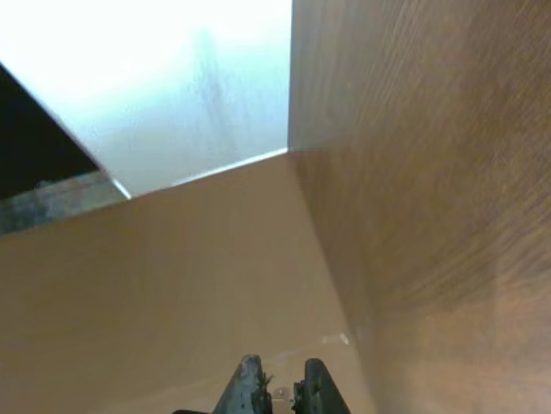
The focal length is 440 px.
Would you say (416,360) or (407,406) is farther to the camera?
(407,406)

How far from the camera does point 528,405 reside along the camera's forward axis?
277mm

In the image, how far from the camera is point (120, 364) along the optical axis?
2.811ft

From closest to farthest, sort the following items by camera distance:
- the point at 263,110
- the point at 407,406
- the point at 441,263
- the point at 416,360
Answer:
the point at 441,263
the point at 416,360
the point at 407,406
the point at 263,110

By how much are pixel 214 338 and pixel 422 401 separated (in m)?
0.466

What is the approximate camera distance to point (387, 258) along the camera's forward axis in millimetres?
486

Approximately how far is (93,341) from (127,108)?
18.58 inches

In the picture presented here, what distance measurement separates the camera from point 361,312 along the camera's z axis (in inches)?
27.14

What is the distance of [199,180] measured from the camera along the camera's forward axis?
3.220ft

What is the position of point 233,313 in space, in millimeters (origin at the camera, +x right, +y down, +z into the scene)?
(-83, 213, 881)

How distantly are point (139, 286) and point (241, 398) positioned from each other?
888mm

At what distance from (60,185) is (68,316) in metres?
0.301

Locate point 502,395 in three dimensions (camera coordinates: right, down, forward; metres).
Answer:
(0.165, 0.137, 0.309)

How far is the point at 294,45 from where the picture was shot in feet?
2.022

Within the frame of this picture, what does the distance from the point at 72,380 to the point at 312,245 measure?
1.756ft

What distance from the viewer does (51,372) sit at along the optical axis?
85.9 cm

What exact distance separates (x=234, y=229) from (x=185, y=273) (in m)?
0.135

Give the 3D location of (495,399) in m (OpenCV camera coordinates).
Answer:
(0.165, 0.144, 0.320)

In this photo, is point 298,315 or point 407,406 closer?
point 407,406

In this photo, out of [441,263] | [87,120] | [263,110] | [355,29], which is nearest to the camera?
[441,263]

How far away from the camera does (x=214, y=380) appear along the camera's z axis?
0.838 meters

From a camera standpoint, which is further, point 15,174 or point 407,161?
point 15,174

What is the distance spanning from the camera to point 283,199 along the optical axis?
958mm
